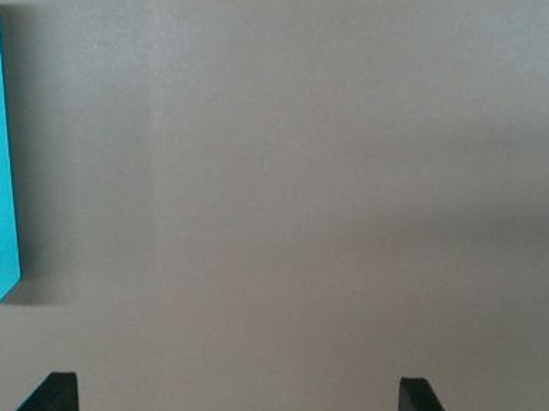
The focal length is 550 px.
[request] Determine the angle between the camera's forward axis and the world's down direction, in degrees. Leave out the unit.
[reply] 13
